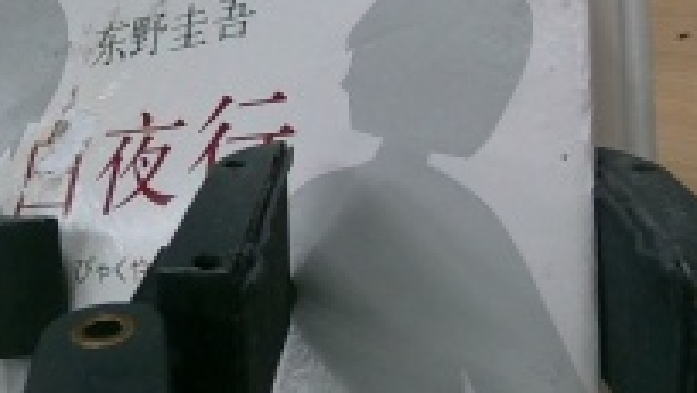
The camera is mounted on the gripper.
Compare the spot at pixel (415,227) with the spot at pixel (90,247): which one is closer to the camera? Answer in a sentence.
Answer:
The spot at pixel (415,227) is closest.
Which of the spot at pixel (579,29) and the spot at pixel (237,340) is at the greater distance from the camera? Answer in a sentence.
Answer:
I'd go with the spot at pixel (579,29).
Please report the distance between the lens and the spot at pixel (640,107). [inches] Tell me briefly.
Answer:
Approximately 4.4 inches.
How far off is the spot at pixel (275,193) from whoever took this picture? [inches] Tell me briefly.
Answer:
3.6 inches or so.
